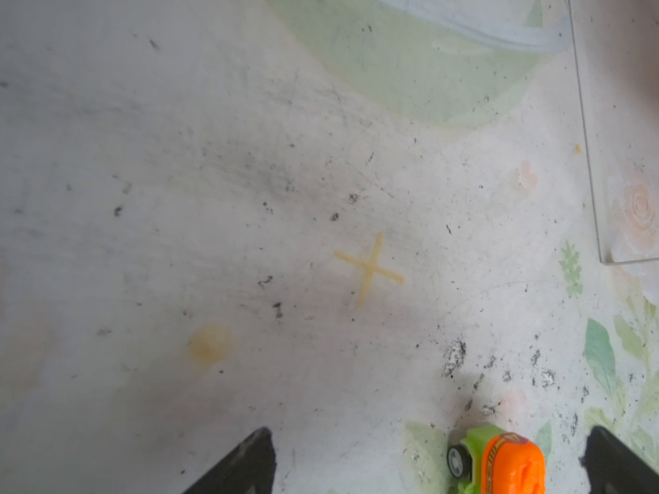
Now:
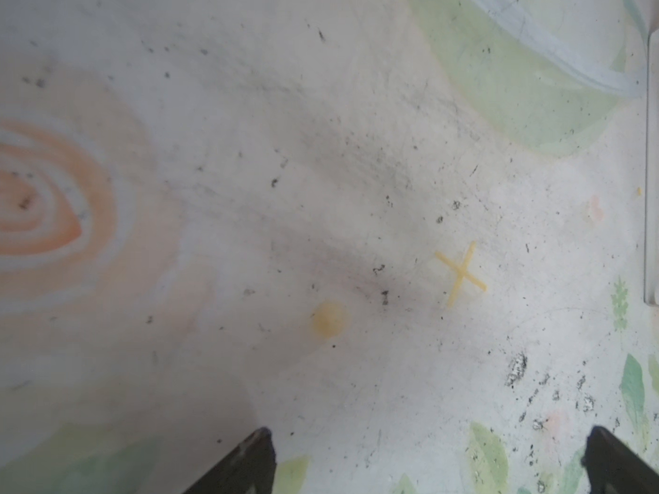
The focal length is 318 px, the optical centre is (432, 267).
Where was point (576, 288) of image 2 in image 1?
[516, 262]
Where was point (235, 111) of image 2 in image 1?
[56, 143]
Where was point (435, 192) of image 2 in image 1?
[324, 189]
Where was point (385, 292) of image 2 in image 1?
[278, 304]
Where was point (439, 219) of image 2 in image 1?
[334, 216]
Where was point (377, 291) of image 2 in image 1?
[267, 304]
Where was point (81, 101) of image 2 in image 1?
out of view
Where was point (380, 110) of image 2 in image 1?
[241, 113]
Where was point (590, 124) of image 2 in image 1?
[508, 87]
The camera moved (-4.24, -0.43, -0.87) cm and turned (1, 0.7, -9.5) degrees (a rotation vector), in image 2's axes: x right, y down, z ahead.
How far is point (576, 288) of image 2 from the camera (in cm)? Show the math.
Same point in image 1: (516, 262)
Lens distortion: small
Corrected for the turn = (516, 262) rotated by (-1, -0.7, 9.5) degrees = (511, 281)
Shift in x = 511 − 576 = -65 px
Pixels from centre = 511 − 432 = 79 px
Depth = (focal length × move right − pixels from centre × move ahead) ÷ shift = (318 × (-4.24) − 79 × (-0.87)) ÷ (-65) = (-1348.32 − (-68.73)) ÷ (-65) = -1279.59 ÷ (-65) = 19.7 cm
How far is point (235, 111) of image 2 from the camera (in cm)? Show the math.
Same point in image 1: (56, 143)
Lens distortion: small, but non-square pixels can throw off triangulation
Depth by eye ≈ 10.2 cm
